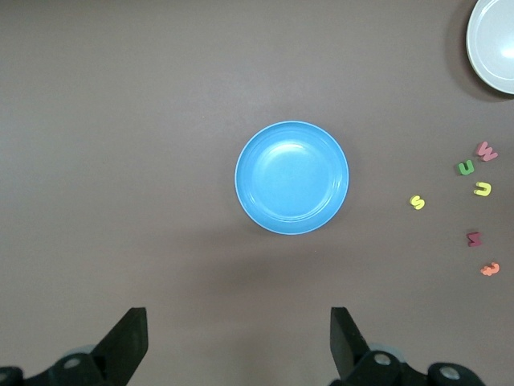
how much further forward from the gripper tips to the blue plate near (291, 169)
Tell me briefly.
About 0.401 meters.
To point the jaws dead-on at the blue plate, how much should they move horizontally and vertically in the gripper frame? Answer in a sentence.
It needs 0.067 meters right and 0.076 meters up.
